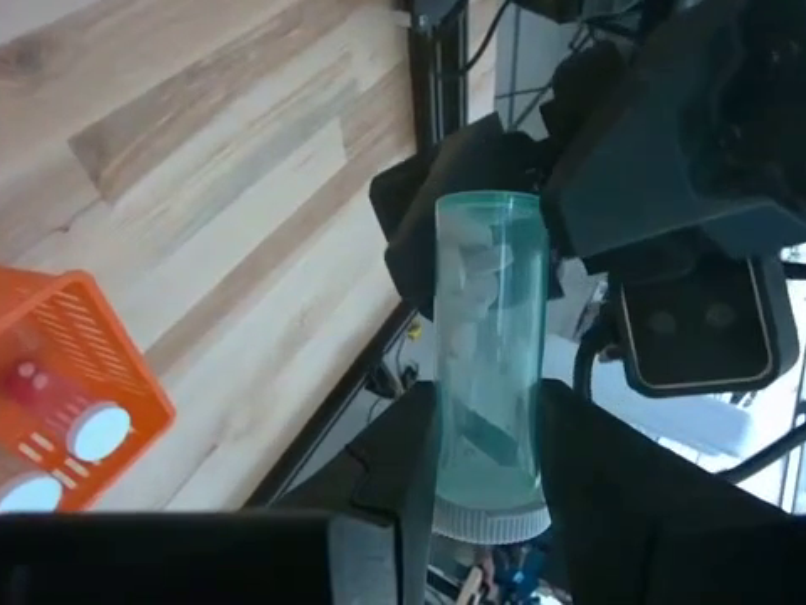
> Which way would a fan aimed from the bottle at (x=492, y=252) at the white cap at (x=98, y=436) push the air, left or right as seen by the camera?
Left.
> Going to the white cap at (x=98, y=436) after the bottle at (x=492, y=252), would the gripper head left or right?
Left.
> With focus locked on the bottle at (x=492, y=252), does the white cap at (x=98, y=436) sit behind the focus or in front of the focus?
Behind the focus.
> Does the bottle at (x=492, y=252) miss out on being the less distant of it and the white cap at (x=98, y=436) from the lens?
No.
